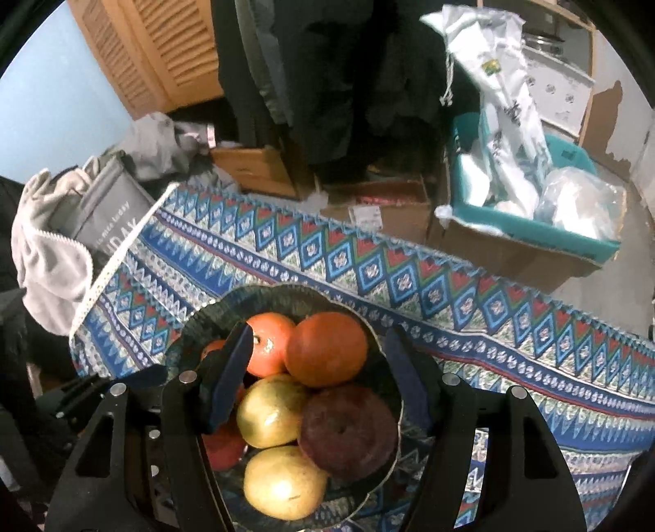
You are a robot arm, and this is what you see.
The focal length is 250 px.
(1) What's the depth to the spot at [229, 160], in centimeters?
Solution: 78.8
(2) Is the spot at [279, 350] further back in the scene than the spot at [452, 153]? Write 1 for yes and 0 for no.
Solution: 0
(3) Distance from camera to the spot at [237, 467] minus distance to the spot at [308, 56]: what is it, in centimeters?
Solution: -9.8
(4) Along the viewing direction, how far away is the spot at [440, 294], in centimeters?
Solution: 22.7
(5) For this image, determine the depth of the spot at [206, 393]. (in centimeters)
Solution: 6.8
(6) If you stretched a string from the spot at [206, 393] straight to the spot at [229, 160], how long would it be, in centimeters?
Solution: 86.8
